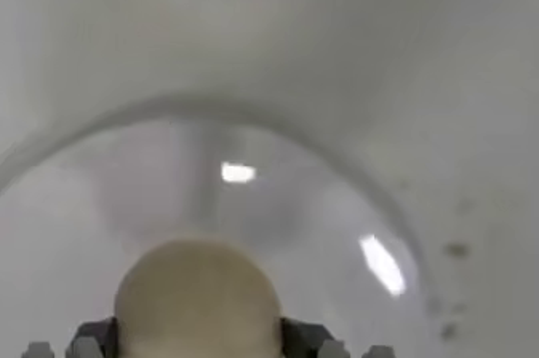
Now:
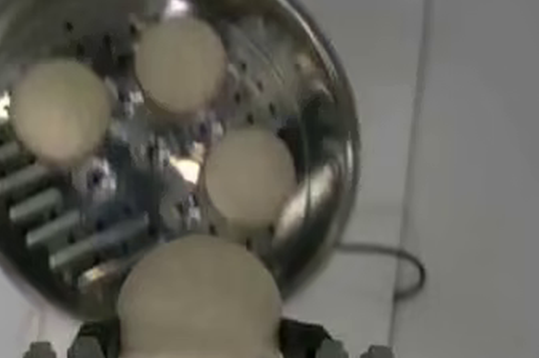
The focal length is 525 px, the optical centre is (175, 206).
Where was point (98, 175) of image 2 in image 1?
out of view
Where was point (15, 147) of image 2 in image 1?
out of view
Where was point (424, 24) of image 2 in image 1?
out of view
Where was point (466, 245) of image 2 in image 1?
out of view
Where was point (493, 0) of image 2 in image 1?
out of view
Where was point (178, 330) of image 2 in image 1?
moved
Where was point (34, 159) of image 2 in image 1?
out of view
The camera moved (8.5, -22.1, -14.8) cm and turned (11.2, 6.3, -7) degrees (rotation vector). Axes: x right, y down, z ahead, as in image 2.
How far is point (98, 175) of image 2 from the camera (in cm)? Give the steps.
In image 1: out of view, so can't triangulate
Estimated depth ≈ 41.2 cm
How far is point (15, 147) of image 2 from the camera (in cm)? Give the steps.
In image 1: out of view, so can't triangulate
Estimated depth ≈ 40.3 cm
